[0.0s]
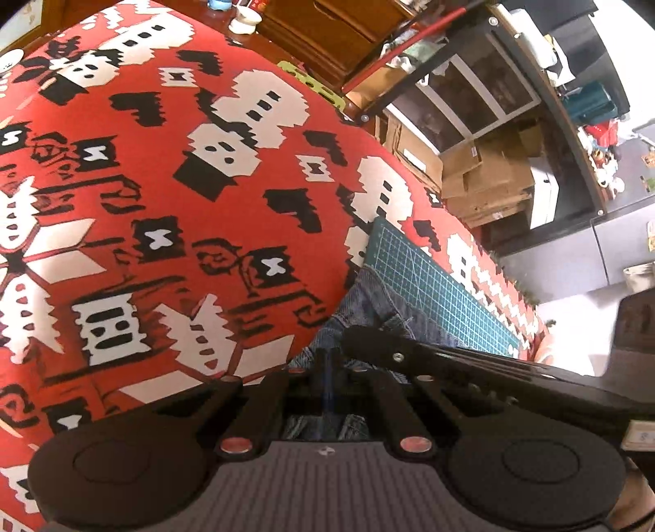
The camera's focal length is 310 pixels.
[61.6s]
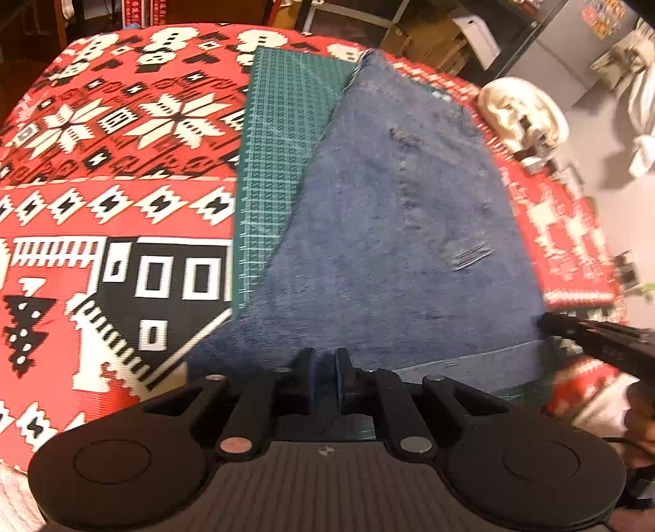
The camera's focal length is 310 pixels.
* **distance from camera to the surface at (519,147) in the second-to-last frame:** 1093 millimetres.
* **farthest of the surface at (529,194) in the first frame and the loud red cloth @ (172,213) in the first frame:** The surface at (529,194) in the first frame.
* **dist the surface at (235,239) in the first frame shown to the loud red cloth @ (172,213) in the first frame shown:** 40 millimetres.
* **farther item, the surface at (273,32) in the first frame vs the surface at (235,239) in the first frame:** The surface at (273,32) in the first frame.
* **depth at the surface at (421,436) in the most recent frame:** 61 millimetres.
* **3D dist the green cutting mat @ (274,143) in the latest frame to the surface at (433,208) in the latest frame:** 149 millimetres.
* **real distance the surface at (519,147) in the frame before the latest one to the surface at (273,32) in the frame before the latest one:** 1198 millimetres.
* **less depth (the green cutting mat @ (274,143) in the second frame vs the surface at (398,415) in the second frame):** The surface at (398,415) in the second frame.
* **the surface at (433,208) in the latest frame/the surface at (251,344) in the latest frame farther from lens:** The surface at (433,208) in the latest frame.
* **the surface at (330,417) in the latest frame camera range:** 161 millimetres.
